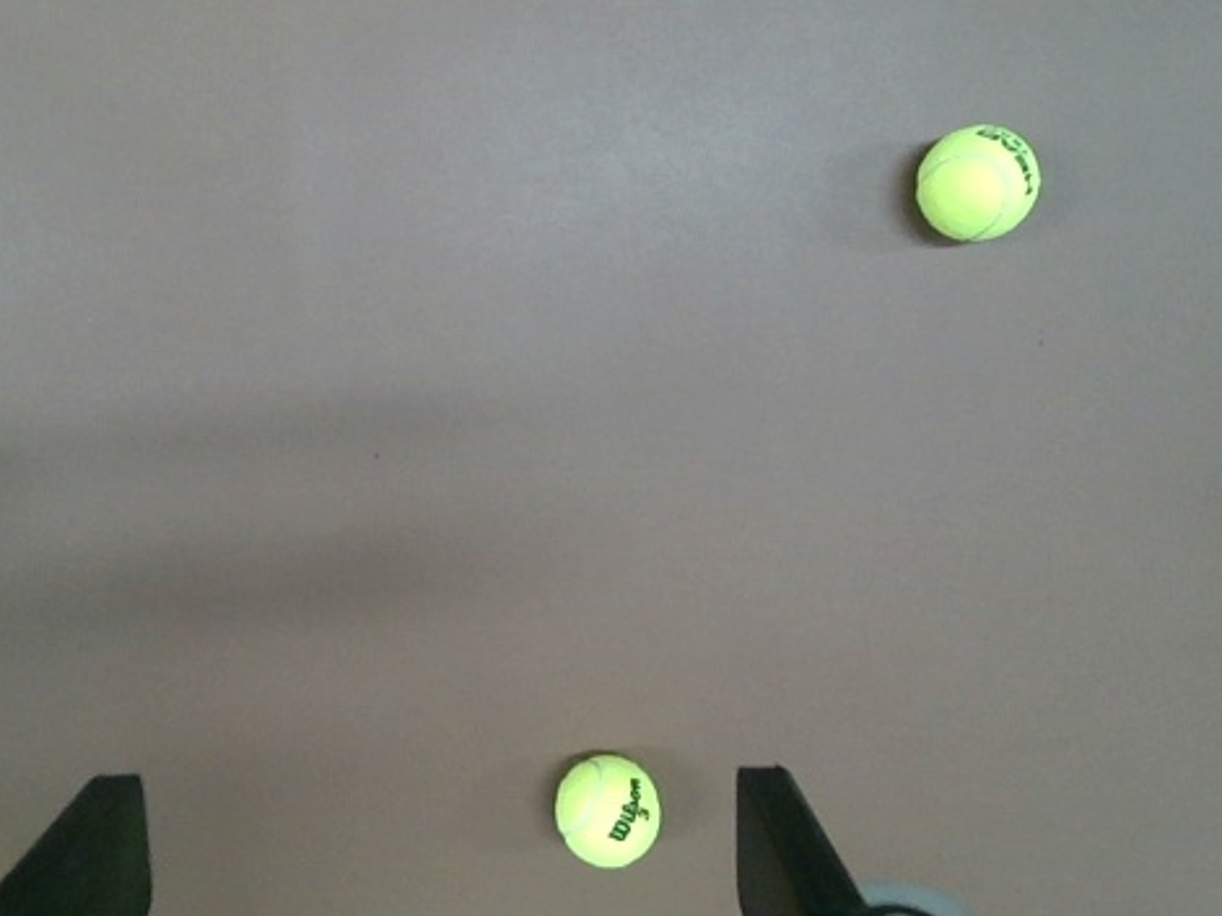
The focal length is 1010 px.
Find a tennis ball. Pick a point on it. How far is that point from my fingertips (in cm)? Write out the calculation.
Where the fingertips would meet: at (443, 784), depth ≈ 16.4 cm
Tennis ball: at (979, 175), depth ≈ 57.2 cm
Ahead = object depth − fingertip depth = 57.2 − 16.4 = 40.8 cm
Right of the fingertips ≈ 28.0 cm
Down from the fingertips ≈ -20.0 cm
Total distance = √(ahead² + right² + down²) = √(40.8² + 28.0² + (-20.0)²) = 53.4 cm
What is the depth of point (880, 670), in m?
0.680
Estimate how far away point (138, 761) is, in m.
0.688
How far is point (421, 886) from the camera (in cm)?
70.6
